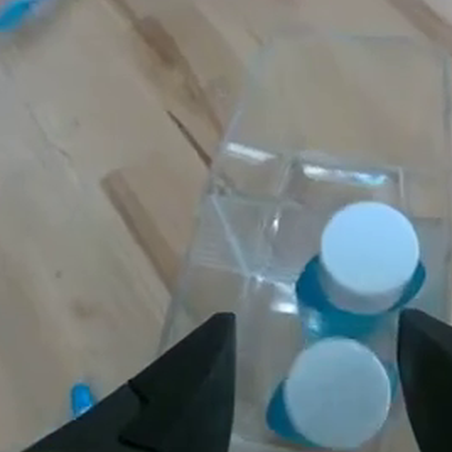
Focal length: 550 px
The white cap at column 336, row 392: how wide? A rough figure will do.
2 cm.
